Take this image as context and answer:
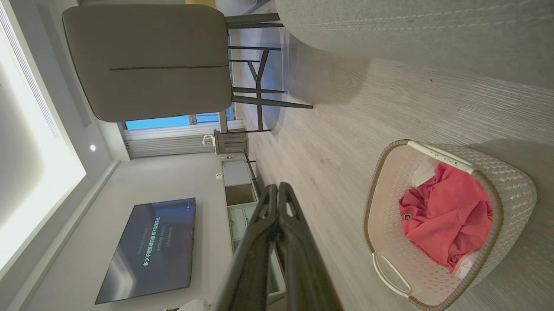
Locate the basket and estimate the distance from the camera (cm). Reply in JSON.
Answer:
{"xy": [510, 181], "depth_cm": 29.1}

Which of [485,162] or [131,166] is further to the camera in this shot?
[131,166]

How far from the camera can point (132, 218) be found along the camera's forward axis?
8.229 ft

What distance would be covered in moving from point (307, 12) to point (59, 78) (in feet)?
12.825

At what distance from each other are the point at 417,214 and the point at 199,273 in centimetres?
208.7

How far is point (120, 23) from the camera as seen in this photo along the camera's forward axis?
0.709 m

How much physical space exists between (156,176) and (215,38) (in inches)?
124.28

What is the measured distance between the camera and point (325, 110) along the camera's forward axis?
0.976 metres

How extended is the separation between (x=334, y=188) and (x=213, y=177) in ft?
8.769

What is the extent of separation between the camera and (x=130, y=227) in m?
2.389

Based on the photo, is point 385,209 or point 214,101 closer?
point 385,209

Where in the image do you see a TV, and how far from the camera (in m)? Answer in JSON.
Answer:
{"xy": [147, 246], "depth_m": 2.165}

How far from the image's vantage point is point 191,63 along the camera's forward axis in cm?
84.7

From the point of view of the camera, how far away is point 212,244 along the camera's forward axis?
2.266 m

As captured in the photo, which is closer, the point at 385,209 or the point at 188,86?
the point at 385,209

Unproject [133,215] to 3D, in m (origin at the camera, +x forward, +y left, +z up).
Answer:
(2.559, 1.734, -0.747)

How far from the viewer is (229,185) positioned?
2.524 m

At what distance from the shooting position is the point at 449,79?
440 mm

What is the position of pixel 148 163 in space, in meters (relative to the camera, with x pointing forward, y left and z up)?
(3.755, 2.260, -0.167)
